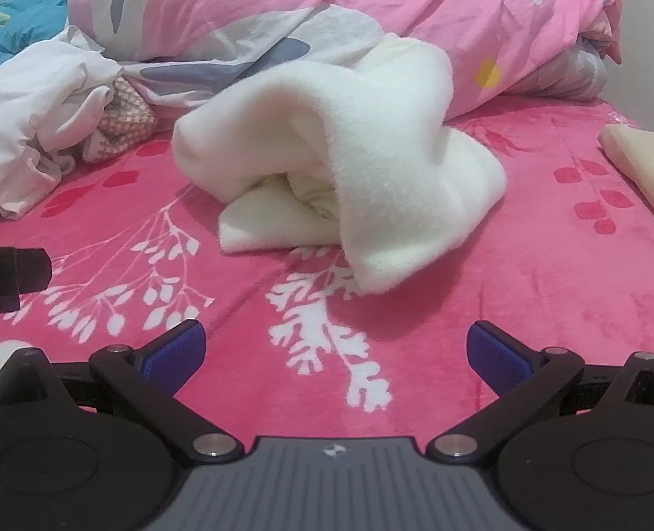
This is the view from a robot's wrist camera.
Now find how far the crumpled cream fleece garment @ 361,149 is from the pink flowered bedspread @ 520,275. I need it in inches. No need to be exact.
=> 7 inches
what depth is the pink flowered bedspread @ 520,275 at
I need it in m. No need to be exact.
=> 0.31 metres
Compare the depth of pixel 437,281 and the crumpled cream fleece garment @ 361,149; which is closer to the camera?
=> The crumpled cream fleece garment @ 361,149
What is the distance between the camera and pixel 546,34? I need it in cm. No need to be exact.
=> 57 centimetres
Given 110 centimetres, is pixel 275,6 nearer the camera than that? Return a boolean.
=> True
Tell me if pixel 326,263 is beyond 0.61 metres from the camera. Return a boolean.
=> False
